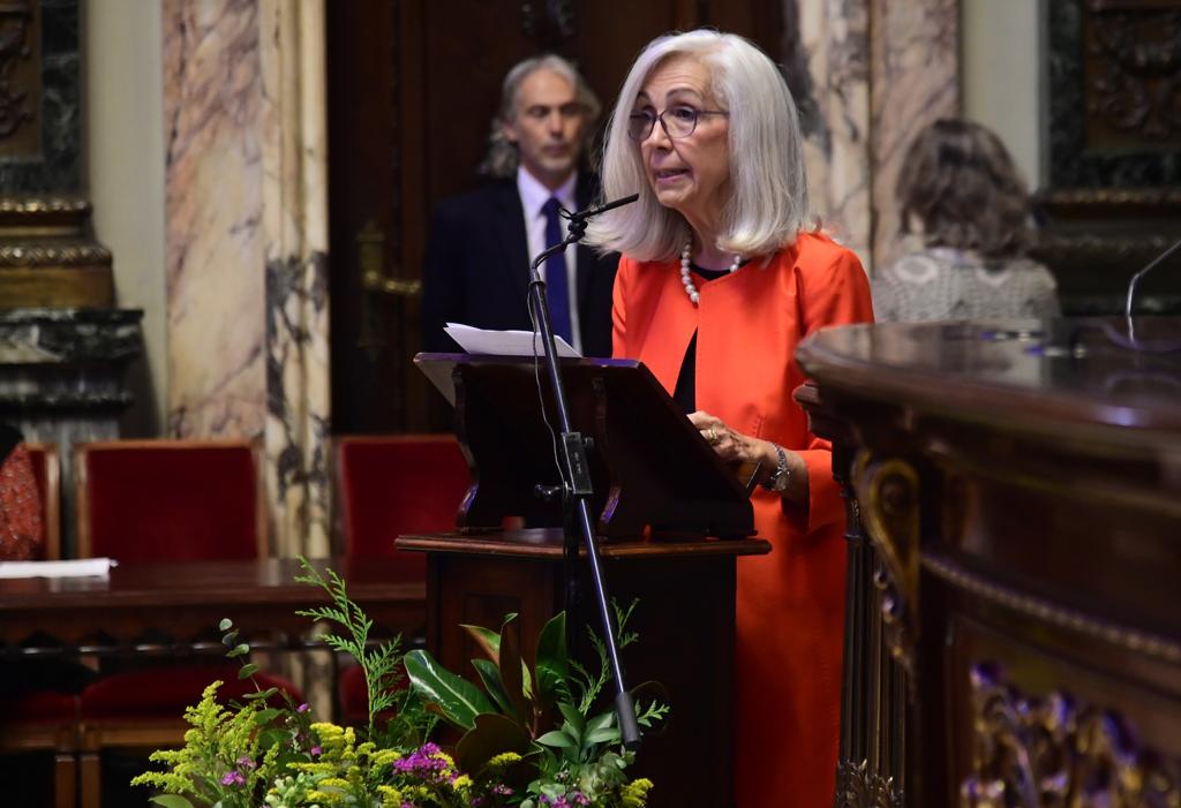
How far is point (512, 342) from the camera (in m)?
5.539
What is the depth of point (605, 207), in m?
5.207
